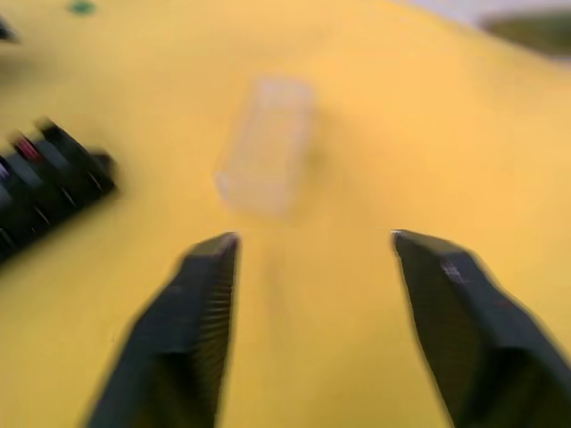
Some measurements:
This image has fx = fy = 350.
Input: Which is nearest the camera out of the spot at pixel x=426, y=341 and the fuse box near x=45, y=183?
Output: spot at pixel x=426, y=341
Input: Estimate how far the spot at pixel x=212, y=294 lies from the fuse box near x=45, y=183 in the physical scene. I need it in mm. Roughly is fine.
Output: 132
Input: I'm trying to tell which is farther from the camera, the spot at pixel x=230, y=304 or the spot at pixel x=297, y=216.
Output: spot at pixel x=297, y=216
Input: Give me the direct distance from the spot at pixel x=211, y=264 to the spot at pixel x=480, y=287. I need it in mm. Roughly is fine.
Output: 54
